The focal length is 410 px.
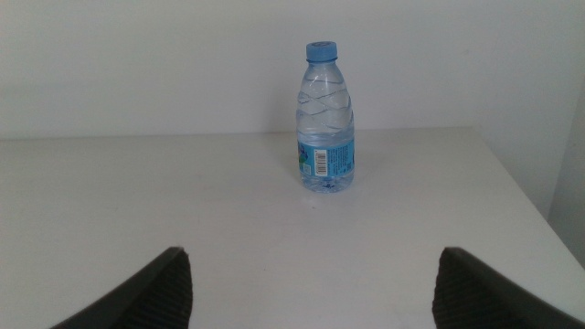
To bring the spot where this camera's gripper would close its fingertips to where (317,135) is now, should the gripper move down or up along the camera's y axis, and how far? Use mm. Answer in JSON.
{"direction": "up", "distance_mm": 64}

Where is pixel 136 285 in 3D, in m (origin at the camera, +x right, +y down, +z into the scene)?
(-0.034, 0.027, 0.092)

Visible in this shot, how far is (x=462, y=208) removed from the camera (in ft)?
1.46

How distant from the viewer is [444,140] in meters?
0.61

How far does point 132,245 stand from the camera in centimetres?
41.9

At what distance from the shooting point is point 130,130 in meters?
0.68

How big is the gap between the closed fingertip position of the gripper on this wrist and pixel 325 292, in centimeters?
24.3

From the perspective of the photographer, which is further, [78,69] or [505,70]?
[78,69]

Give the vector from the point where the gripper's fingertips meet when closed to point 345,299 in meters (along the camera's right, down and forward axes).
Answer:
(0.037, 0.079, 0.222)

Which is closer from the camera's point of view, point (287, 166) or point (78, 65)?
point (287, 166)

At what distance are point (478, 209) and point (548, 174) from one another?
31.8 cm

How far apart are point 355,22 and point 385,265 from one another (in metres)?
0.35

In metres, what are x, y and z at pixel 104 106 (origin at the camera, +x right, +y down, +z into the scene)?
(-0.298, -0.092, 0.660)

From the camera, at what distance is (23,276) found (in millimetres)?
384

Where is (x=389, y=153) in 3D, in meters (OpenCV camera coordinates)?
(0.136, -0.016, 0.578)

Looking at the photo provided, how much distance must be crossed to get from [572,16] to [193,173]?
0.55m

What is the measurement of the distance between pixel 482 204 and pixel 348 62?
0.895 ft

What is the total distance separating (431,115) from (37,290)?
1.792 ft

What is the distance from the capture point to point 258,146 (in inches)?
24.43

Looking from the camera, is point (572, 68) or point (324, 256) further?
point (572, 68)

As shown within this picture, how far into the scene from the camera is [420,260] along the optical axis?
1.232 feet

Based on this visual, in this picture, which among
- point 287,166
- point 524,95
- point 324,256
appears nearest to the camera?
point 324,256

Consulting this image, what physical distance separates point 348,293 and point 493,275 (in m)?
0.26

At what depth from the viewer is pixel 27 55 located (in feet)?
2.05

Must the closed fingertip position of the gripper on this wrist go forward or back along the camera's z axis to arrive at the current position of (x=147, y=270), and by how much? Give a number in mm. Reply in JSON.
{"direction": "back", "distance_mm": 19}

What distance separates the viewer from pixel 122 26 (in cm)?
59.5

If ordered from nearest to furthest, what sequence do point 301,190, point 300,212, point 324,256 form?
1. point 324,256
2. point 300,212
3. point 301,190
